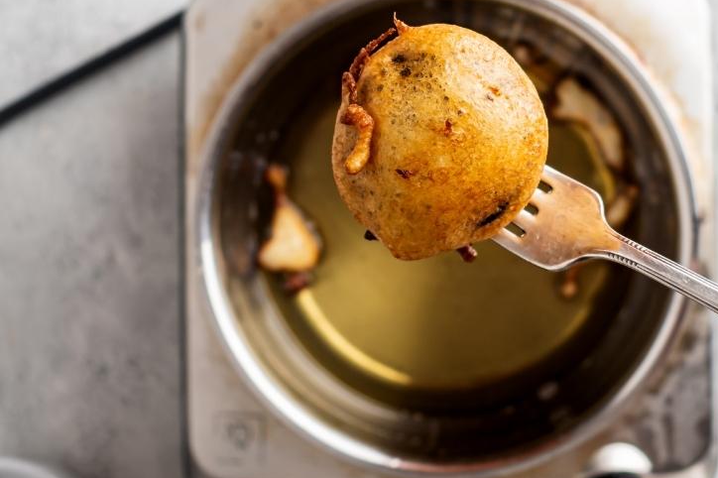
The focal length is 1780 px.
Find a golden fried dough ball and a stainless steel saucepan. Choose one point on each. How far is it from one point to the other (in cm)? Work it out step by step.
Golden fried dough ball: at (436, 138), depth ≈ 42.4 cm
Stainless steel saucepan: at (317, 71), depth ≈ 60.7 cm
Gap in the image plane ≈ 5.3 cm
Depth gap = 60.7 − 42.4 = 18.3 cm
Total distance = √(gap in the image plane² + depth gap²) = √(5.3² + 18.3²) = 19.1 cm
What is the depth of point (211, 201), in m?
0.575
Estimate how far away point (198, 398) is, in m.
0.602
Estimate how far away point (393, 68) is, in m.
0.433
